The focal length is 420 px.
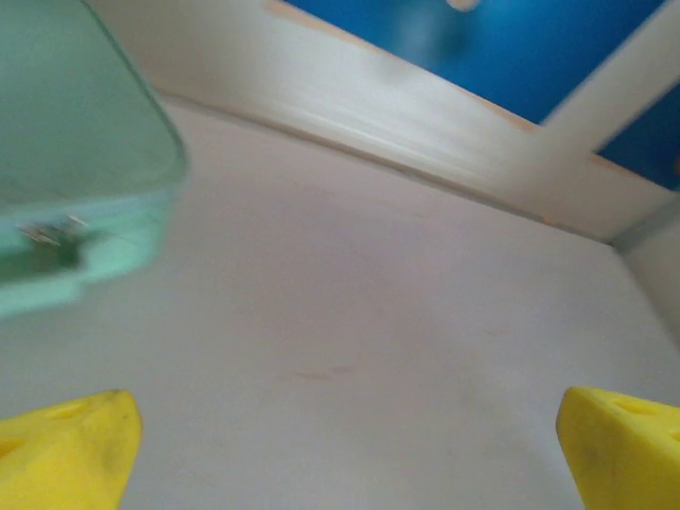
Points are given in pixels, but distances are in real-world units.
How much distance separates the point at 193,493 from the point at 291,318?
0.484 feet

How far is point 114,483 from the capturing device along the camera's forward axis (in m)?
0.085

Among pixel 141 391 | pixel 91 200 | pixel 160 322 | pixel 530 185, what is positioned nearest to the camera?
pixel 91 200

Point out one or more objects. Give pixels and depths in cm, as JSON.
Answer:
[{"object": "case", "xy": [74, 159], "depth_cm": 24.0}]

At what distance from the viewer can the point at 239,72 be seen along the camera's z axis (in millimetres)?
465

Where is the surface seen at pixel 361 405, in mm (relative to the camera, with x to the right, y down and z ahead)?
(17, 122, 337)

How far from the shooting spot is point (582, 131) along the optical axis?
612 millimetres

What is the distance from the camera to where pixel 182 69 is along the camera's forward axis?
45.3 cm

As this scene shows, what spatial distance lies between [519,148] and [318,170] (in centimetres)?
32.3

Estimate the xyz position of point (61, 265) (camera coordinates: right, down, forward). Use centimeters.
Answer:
(-16.3, 0.6, 24.2)

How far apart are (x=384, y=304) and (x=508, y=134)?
346mm

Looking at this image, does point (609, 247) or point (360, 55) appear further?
point (609, 247)

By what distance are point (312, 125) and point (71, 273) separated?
360 mm

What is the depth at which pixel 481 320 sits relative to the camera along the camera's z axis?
1.570ft

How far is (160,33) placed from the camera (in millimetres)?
420

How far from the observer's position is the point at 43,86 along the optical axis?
0.262 metres

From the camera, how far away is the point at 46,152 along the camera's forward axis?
23.4cm

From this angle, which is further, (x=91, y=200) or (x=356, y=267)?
(x=356, y=267)
